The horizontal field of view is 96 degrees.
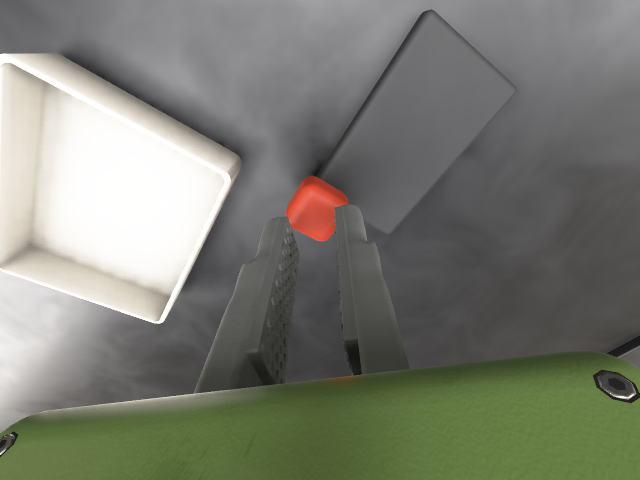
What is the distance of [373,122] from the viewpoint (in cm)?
14.6

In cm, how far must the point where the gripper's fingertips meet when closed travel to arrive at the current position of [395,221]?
5.9

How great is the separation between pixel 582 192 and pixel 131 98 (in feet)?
0.873

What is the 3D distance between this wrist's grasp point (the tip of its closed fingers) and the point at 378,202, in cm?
4.6

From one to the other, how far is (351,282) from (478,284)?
184 mm

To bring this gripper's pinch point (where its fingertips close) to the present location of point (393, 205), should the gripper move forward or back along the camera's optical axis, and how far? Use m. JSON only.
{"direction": "forward", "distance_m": 0.027}

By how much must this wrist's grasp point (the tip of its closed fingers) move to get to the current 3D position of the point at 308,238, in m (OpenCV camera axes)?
(-0.006, 0.011, 0.053)

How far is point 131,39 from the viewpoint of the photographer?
136 millimetres

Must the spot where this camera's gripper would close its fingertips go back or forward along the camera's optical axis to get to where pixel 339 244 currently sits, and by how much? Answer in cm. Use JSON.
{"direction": "back", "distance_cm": 4.5}

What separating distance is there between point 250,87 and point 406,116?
0.081 metres

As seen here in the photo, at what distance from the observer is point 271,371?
7.7 cm

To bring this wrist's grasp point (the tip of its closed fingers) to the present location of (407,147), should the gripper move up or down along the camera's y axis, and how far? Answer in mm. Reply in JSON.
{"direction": "up", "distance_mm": 37}

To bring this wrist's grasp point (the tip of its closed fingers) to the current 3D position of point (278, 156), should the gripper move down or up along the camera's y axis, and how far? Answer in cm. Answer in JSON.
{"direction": "up", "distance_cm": 3.6}

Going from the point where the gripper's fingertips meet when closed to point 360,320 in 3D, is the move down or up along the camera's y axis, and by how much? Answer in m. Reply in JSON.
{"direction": "down", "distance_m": 0.032}

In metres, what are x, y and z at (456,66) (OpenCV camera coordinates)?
(0.063, -0.080, 0.133)

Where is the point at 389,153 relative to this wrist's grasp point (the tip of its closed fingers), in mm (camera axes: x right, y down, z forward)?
(39, -35, 9)

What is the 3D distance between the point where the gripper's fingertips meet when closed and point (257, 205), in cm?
5.5

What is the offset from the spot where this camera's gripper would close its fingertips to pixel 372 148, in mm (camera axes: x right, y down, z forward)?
(30, -37, 8)

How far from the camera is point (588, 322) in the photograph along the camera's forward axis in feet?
0.824

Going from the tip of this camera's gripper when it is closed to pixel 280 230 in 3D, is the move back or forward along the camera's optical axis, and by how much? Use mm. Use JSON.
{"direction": "back", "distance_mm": 28}
